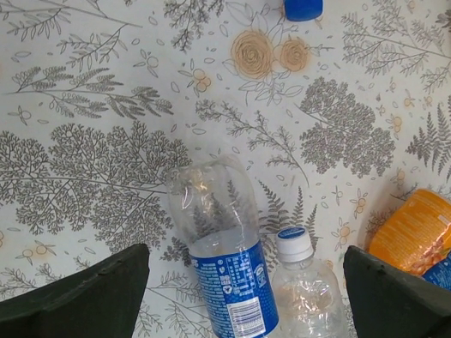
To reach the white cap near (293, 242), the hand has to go right.
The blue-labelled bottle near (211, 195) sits 14.4 centimeters from the gripper's fingertips.
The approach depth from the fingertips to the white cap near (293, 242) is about 7.9 centimeters.
